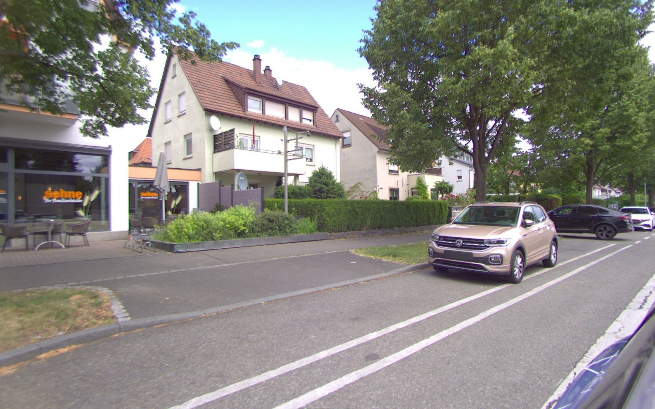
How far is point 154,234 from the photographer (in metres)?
10.5

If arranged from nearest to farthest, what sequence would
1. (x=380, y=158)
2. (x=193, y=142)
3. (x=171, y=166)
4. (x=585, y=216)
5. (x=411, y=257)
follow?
(x=411, y=257) < (x=585, y=216) < (x=193, y=142) < (x=171, y=166) < (x=380, y=158)

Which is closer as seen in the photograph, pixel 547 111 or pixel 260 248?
pixel 260 248

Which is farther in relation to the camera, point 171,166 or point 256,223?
point 171,166

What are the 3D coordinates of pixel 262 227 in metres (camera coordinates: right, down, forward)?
(-1.96, 0.85, 10.97)

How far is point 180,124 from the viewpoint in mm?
22050

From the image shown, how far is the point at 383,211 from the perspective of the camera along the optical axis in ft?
48.0

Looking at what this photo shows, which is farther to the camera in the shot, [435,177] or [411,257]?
[435,177]

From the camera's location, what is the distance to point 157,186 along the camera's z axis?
1545 cm

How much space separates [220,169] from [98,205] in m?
6.22

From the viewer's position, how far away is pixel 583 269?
777 centimetres

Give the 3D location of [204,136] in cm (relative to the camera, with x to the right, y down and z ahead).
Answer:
(-689, -358, 1966)

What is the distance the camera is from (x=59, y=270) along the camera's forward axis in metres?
6.52

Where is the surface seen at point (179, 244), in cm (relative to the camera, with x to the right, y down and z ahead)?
(-379, 111, 895)

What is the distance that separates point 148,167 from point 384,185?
70.5ft

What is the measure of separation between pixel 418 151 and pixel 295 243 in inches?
220

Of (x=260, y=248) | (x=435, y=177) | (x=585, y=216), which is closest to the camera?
(x=260, y=248)

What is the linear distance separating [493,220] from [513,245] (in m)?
2.21

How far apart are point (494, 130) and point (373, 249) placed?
28.0 feet

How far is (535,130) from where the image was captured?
79.5ft

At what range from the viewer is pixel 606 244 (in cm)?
1261

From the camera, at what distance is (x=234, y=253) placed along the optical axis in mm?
8837

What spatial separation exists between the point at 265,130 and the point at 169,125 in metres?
6.91
